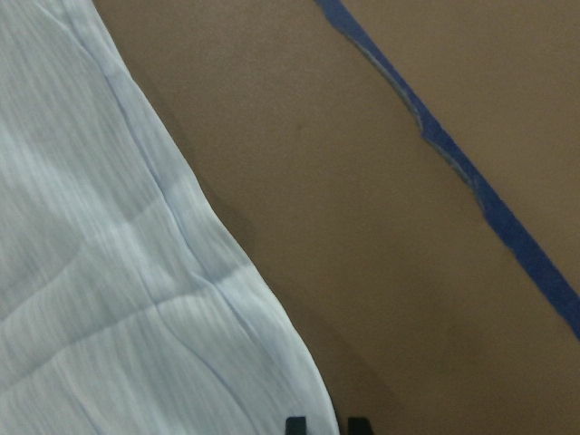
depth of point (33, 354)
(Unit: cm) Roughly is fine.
roughly 18 cm
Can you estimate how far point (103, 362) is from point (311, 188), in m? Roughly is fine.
roughly 0.11 m
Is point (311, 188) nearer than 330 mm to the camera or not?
yes
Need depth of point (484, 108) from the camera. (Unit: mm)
roughly 173 mm
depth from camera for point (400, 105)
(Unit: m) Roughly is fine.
roughly 0.18 m
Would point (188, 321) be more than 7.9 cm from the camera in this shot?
yes
